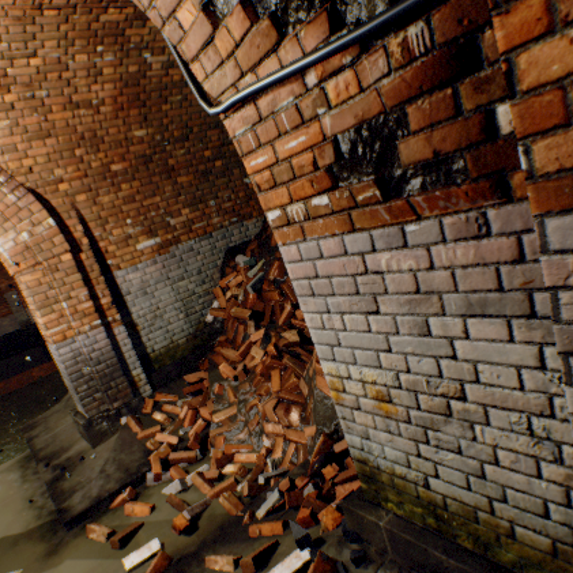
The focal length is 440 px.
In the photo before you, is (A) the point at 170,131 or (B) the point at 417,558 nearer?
(B) the point at 417,558

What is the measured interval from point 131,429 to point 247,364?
189 cm

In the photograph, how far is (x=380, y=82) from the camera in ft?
4.66

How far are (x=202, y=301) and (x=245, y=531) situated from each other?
4.10 m

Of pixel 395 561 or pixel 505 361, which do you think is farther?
pixel 395 561

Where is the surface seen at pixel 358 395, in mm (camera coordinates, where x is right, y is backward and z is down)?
(368, -2207, 566)

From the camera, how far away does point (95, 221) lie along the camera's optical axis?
595 centimetres

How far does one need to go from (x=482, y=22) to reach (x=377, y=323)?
1.12 metres

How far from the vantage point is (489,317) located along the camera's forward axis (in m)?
1.50

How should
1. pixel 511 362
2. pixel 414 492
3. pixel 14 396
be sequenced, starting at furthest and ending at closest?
pixel 14 396 > pixel 414 492 > pixel 511 362

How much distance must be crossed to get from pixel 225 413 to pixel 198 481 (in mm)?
991

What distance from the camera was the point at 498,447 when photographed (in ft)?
5.45

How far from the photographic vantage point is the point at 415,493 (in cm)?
215

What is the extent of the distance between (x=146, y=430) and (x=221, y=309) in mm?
1921

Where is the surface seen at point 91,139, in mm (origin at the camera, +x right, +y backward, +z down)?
(-2479, -5617, -1842)

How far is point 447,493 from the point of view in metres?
1.97

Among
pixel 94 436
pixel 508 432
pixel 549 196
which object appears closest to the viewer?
pixel 549 196

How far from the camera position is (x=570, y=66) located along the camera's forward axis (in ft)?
2.97

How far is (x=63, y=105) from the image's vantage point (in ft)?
16.9

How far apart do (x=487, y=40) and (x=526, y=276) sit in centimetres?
67

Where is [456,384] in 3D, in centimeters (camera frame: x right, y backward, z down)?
(67, -171, 39)

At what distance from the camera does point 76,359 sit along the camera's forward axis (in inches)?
223

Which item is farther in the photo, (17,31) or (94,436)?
(94,436)
